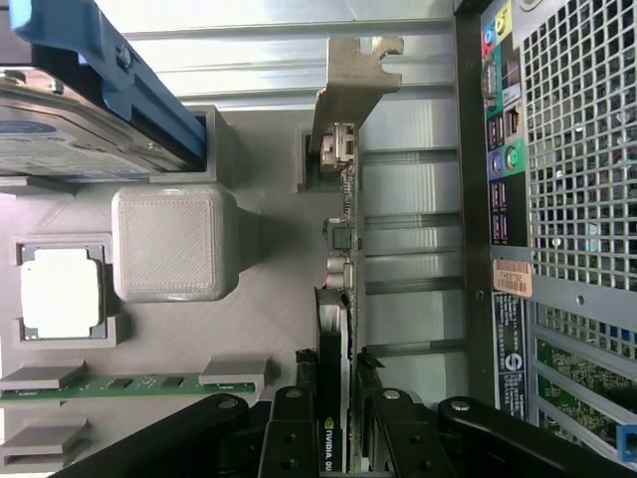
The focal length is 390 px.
estimated 3D distance, the hard drive at column 71, row 134 to the gpu at column 342, row 239 (millimetres): 99
the memory stick at column 108, row 387 / the single grey block at column 175, row 243 distance (millimetres): 168
the gpu at column 342, row 239 distance from lens (millimetres): 149
